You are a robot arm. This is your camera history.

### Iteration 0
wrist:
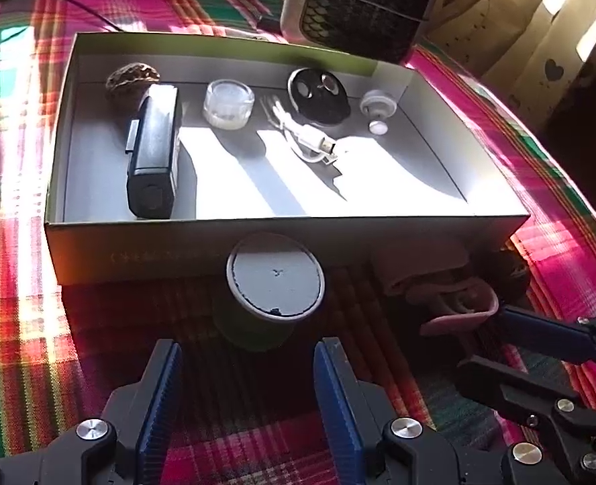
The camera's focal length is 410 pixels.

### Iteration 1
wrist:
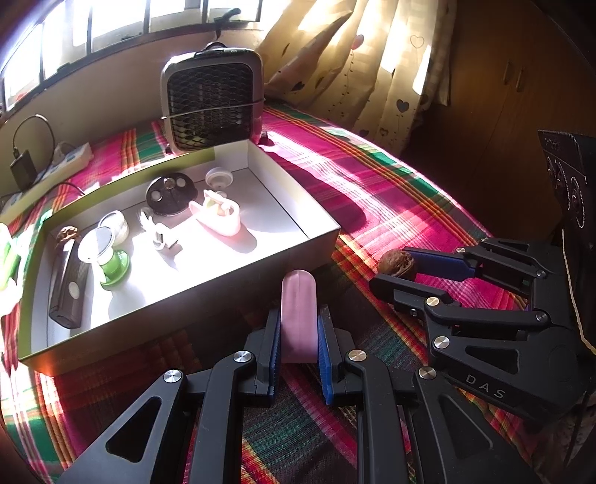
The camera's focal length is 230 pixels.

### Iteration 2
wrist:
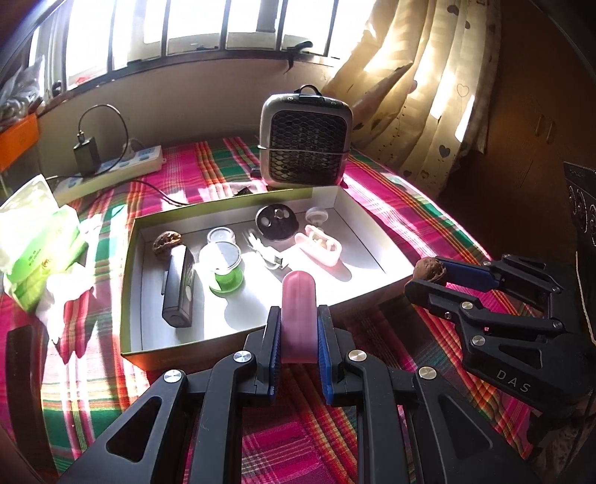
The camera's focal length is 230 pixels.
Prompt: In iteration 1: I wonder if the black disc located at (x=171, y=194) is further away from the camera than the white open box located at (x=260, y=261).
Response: Yes.

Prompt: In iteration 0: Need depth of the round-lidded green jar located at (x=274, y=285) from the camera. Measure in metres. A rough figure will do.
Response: ~0.13 meters.

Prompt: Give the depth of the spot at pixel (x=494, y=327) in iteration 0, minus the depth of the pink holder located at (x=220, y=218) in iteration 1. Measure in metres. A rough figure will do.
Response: 0.04 meters.

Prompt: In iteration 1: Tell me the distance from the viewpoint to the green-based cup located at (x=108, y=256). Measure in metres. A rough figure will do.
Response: ~0.12 meters.

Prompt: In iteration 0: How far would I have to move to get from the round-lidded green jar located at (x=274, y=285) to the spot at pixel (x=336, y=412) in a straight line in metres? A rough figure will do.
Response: ~0.05 meters.

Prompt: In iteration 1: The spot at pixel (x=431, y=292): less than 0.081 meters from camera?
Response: No.

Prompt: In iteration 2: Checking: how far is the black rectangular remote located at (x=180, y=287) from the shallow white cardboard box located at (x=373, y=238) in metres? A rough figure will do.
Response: ~0.19 meters.

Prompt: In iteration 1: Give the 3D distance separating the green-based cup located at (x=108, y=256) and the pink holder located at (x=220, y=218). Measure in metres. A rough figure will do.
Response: ~0.09 meters.

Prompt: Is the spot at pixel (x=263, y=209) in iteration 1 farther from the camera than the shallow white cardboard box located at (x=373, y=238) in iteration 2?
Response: No.

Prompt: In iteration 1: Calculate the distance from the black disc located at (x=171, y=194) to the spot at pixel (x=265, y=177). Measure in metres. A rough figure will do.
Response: ~0.09 meters.

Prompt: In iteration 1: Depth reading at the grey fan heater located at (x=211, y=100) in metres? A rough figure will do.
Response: ~0.19 meters.

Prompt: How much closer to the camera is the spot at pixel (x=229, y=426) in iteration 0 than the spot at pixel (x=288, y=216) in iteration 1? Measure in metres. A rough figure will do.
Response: 0.06 meters.

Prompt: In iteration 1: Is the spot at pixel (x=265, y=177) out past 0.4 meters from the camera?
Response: No.

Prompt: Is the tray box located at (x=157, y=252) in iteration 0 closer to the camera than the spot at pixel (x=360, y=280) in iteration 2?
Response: Yes.

